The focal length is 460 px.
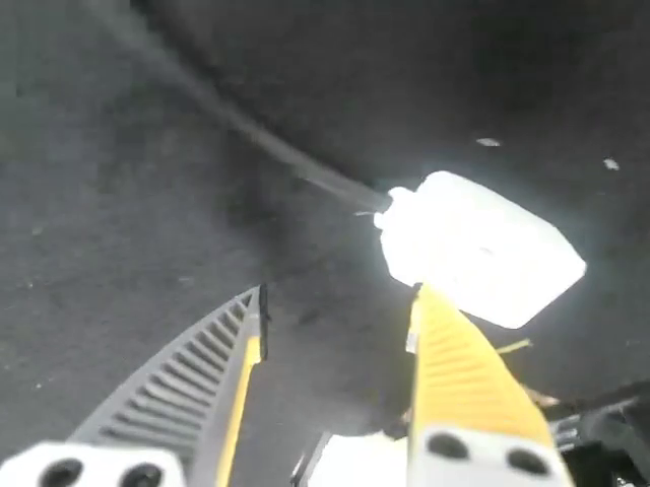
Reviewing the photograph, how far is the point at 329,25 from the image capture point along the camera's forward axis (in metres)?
0.100

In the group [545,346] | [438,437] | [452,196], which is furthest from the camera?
[545,346]

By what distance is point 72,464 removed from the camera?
0.070 m

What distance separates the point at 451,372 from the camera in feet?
0.305

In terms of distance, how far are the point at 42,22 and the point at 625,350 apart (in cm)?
21.9

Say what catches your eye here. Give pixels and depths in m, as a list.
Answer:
- socket block (477, 249): 0.142 m

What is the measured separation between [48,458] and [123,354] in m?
0.083

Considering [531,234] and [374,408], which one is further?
[374,408]

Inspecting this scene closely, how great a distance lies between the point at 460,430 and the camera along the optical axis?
0.251 ft

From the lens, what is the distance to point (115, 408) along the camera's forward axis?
0.084 meters

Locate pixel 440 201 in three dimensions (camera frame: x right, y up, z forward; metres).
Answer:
(0.036, 0.010, 0.131)

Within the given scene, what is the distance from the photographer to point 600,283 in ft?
0.529

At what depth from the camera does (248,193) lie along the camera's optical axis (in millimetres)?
121

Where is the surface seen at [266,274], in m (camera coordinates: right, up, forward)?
(-0.014, -0.011, 0.138)

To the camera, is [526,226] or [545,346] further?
[545,346]

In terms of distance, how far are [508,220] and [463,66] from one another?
0.051m

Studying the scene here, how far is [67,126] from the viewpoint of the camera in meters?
0.104

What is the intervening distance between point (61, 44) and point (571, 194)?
0.453 ft
